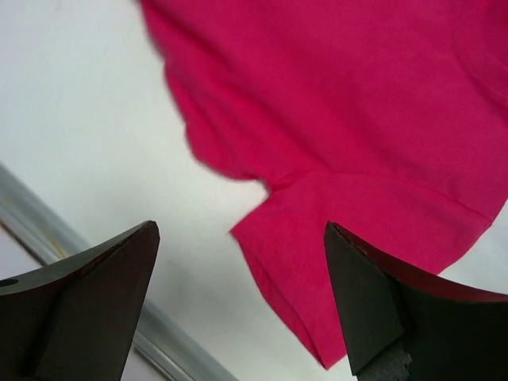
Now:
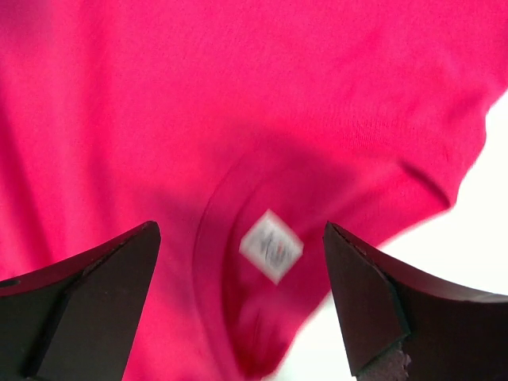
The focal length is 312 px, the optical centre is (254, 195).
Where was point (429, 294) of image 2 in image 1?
on the gripper
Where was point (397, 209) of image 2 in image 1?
[416, 101]
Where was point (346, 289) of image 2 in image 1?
on the gripper
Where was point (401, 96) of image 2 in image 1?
[428, 35]
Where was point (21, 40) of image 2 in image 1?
out of view
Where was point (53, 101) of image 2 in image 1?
out of view
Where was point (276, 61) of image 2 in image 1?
out of view
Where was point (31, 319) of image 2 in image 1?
on the gripper
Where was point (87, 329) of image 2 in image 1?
on the gripper
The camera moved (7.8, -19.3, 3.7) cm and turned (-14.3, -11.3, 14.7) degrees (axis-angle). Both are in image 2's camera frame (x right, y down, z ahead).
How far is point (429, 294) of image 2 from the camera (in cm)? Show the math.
In image 1: it moves with the camera, so can't triangulate
Depth ≈ 6.7 cm
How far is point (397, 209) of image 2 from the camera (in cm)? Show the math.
In image 1: (416, 101)
Lens distortion: small
Without the rotation = (416, 101) rotated by (14.3, 11.3, -14.7) degrees = (485, -76)
Disparity in y = -76 - 209 = -285 px
Pixels from centre = -76 - 195 = -271 px
Depth = (focal length · move down - pixels from centre · move ahead) / disparity = (312 · (-19.3) - (-271) · 3.7) / (-285) = (-6021.6 - (-1002.7)) / (-285) = -5018.9 / (-285) = 17.6 cm
